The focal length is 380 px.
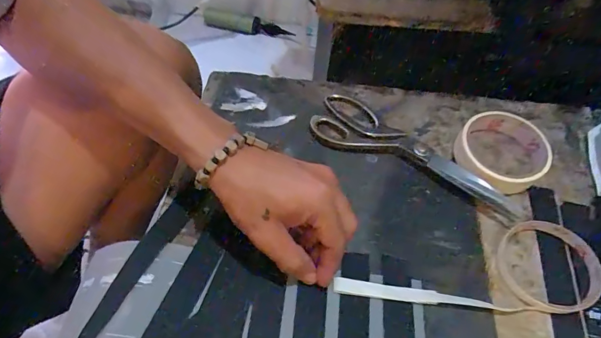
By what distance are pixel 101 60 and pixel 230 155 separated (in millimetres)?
124

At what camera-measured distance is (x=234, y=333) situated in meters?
0.301

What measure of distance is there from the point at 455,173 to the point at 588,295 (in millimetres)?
151

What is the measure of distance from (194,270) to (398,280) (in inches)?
7.04

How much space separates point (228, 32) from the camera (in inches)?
44.84

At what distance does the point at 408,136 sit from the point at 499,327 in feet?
0.664

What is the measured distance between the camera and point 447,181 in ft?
1.290

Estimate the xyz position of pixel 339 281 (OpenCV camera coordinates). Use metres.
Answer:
(0.033, 0.097, 0.324)

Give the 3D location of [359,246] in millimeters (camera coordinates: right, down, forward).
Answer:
(54, 72, 351)

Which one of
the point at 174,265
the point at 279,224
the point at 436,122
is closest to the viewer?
the point at 279,224

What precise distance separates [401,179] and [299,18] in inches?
32.54

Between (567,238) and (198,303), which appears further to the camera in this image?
(567,238)

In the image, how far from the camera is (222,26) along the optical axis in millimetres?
1143

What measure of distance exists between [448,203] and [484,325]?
0.117 meters

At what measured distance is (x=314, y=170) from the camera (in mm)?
293

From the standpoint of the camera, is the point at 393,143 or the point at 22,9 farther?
the point at 393,143

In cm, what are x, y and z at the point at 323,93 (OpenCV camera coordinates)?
(2.7, -9.0, 45.3)

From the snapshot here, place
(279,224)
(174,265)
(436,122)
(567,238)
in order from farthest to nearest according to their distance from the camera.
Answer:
(436,122) → (567,238) → (174,265) → (279,224)

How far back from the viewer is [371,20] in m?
0.503

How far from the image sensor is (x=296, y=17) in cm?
108.9

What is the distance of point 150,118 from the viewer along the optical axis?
290mm

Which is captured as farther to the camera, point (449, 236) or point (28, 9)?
point (449, 236)

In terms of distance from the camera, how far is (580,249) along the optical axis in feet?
1.171
